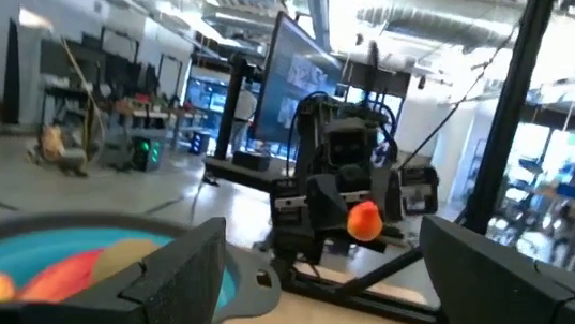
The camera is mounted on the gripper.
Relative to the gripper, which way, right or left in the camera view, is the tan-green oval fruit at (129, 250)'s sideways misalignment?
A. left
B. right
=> A.
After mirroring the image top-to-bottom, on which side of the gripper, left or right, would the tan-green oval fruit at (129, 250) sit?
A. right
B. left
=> B.
